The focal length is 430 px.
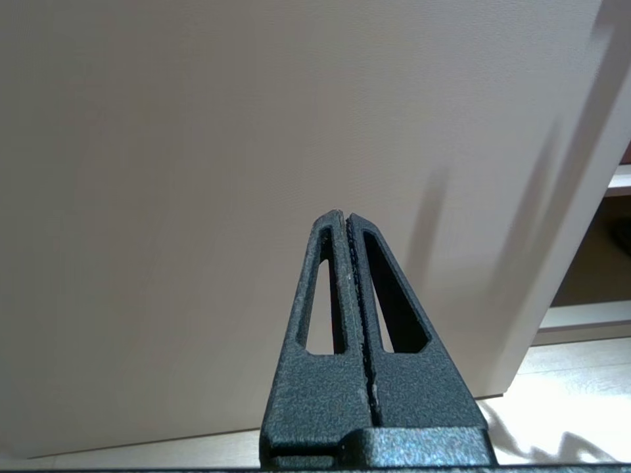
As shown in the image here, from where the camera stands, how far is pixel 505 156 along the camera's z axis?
490mm

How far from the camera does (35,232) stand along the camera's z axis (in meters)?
0.466

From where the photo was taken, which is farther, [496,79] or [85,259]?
[85,259]

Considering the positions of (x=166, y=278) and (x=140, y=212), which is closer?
(x=140, y=212)

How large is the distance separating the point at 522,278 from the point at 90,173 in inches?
22.90

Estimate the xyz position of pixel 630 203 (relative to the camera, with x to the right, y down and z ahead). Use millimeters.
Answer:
(843, -89, 1164)

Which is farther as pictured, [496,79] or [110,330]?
[110,330]

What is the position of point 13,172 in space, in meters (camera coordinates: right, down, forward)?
(-0.303, -0.064, 0.418)

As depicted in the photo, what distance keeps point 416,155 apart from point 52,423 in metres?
0.733

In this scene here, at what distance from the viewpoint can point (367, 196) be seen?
1.630ft

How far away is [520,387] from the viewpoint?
876 millimetres

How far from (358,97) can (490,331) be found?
1.558ft

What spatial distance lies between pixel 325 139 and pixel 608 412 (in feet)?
2.685

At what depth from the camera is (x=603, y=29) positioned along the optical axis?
414 mm

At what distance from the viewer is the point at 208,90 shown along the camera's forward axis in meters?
0.394

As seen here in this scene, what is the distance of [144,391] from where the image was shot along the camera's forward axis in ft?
2.231

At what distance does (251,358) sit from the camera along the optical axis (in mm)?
662

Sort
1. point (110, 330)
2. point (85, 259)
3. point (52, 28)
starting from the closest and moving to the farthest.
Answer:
point (52, 28), point (85, 259), point (110, 330)

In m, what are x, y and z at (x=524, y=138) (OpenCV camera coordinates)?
(0.230, -0.108, 0.479)

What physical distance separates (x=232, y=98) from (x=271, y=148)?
64 mm

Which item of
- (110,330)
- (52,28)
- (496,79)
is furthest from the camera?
(110,330)

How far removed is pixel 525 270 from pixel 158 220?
0.505m

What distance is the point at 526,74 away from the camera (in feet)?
1.413
